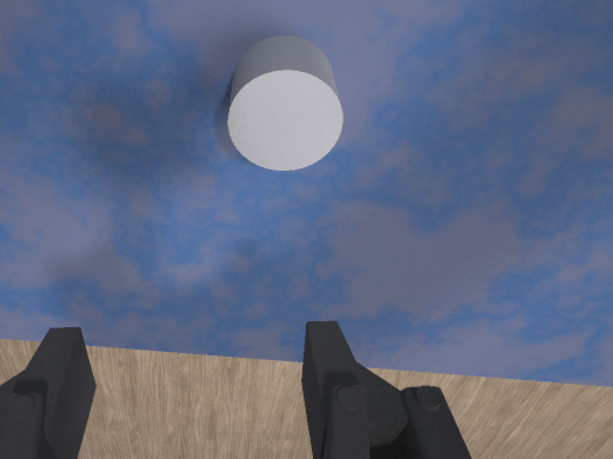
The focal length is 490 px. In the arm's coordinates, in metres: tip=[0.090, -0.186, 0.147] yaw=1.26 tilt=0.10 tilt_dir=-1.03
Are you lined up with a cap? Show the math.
Cap: pixel (284, 104)
Spot straight below the gripper: (222, 159)
Error right in the image ~ 0.021 m
Error up in the image ~ 0.037 m
Image right, in the arm's axes = (cos(yaw), sin(yaw)) = (cos(1.26), sin(1.26)) = (0.306, 0.952)
Image up, in the arm's axes = (-sin(yaw), cos(yaw)) = (-0.952, 0.306)
Move = error right * image right + error up * image up = 0.021 * (0.306, 0.952) + 0.037 * (-0.952, 0.306) = (-0.029, 0.031) m
New position = tip + move = (0.090, -0.186) + (-0.029, 0.031) = (0.061, -0.155) m
Length of the move = sqrt((-0.029)**2 + 0.031**2) = 0.042 m
Lined up (within 0.02 m)? 0.042 >= 0.02, so no
